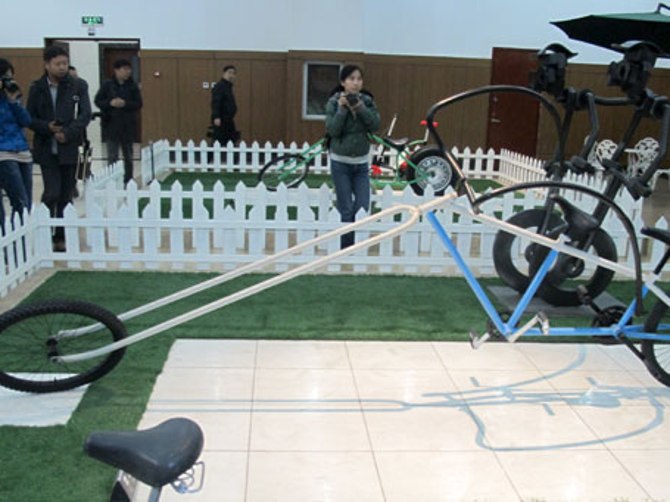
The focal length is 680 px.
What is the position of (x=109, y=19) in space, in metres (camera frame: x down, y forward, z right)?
(-4.74, 13.94, -4.62)

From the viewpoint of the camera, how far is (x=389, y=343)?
454cm

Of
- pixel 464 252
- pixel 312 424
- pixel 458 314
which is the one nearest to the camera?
pixel 312 424

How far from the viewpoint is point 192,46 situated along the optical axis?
1417 centimetres

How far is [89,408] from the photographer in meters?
3.48

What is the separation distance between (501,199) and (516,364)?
2.82 meters

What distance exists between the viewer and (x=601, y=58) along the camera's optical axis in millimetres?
14896

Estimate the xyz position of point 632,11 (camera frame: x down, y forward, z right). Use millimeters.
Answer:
(-4966, 14164, 6153)

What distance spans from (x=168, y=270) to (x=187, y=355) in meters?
1.93

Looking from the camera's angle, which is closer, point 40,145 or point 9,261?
point 9,261

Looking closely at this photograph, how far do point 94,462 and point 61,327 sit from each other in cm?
127

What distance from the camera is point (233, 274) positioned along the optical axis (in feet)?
11.6

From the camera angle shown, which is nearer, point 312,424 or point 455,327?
point 312,424

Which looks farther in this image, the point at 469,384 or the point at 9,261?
the point at 9,261

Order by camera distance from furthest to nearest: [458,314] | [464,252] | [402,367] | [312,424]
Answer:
1. [464,252]
2. [458,314]
3. [402,367]
4. [312,424]

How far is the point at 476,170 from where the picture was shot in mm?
12223

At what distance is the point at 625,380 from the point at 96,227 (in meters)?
4.30

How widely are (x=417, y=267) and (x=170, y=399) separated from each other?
301 centimetres

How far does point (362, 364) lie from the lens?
165 inches

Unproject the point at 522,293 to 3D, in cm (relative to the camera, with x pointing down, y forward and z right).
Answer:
(26, 421, 115)

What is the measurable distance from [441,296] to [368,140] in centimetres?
164

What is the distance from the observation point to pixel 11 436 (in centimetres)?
318

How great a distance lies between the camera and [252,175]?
11.7 meters
